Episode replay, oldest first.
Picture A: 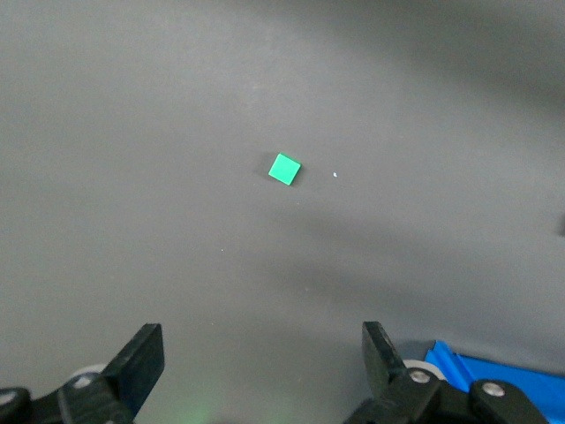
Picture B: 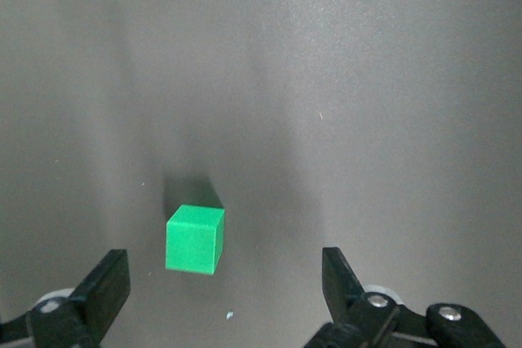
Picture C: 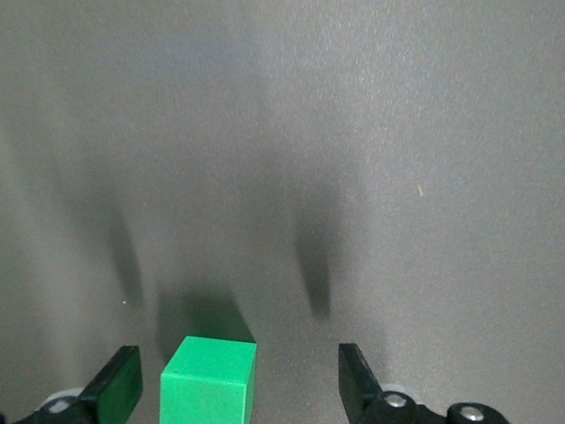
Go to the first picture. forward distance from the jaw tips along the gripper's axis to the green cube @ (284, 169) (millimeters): 365
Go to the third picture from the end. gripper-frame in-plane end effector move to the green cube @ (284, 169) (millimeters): right by 9 / up by 101
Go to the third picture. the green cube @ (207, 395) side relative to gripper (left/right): left
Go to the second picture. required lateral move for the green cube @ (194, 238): left
